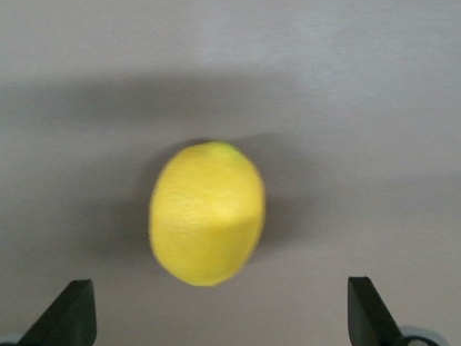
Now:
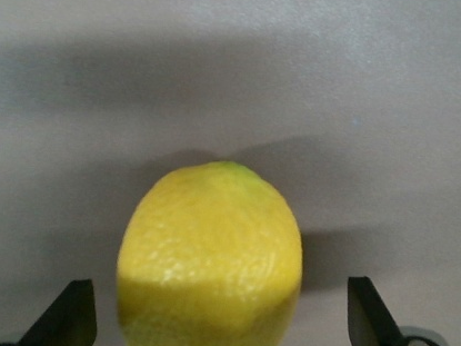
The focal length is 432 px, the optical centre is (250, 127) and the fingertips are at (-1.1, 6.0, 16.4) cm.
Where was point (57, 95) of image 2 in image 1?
[99, 109]
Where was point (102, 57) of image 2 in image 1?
[134, 84]
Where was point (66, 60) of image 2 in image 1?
[107, 87]
